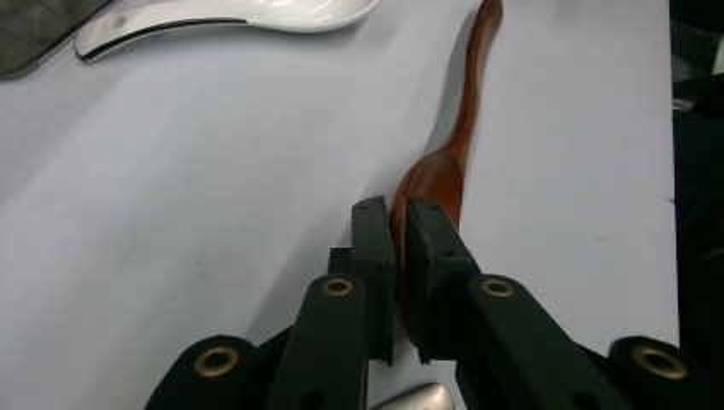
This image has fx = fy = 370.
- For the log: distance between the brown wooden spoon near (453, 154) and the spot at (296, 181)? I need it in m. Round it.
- around 0.06 metres
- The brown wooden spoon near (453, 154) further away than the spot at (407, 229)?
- yes
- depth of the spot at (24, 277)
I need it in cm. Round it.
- around 11 centimetres
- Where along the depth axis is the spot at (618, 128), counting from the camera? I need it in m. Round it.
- around 0.18 metres
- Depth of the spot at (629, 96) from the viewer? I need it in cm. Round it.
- around 19 centimetres
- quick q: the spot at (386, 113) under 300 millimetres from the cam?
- yes
